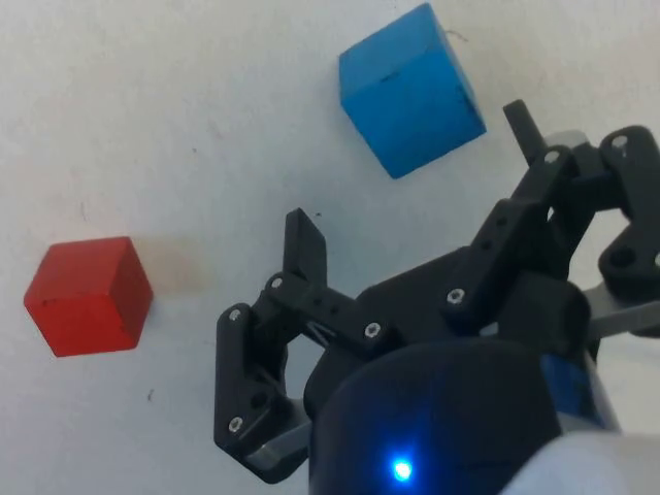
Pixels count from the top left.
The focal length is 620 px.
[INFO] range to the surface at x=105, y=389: 47.9 cm.
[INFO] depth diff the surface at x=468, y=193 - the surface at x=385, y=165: 7.3 cm.
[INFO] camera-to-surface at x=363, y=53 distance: 29.6 cm.
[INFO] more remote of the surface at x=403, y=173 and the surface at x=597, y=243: The surface at x=597, y=243.
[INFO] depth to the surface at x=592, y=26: 30.6 cm.
